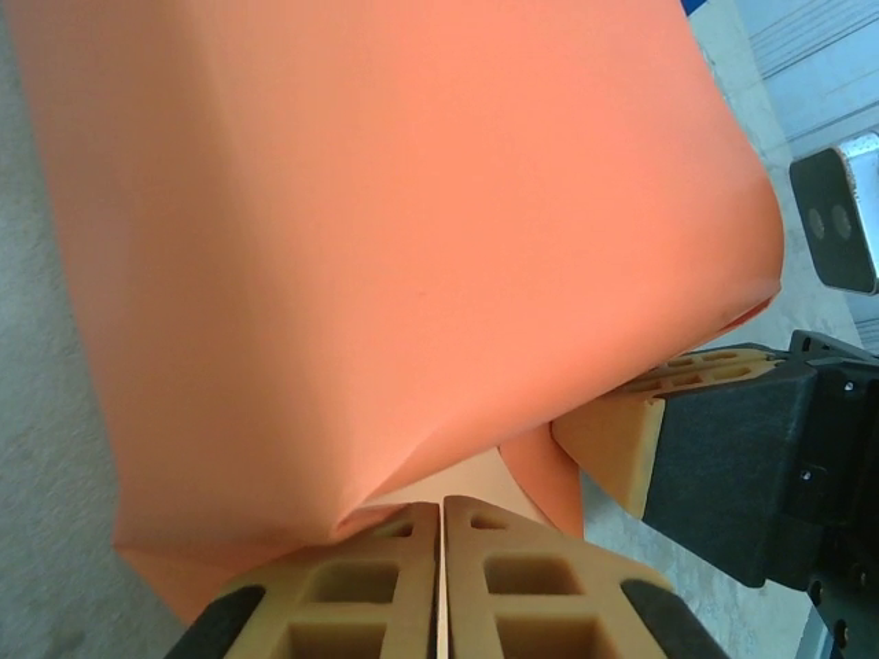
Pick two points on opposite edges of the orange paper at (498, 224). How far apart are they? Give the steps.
Actual size ~ 15.8 cm
Opposite edges: (75, 312), (763, 170)
Apparent size = sqrt((763 - 75)**2 + (312 - 170)**2) = 703 px
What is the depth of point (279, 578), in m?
0.066
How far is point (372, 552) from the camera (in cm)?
7.3
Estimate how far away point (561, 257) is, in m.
0.089
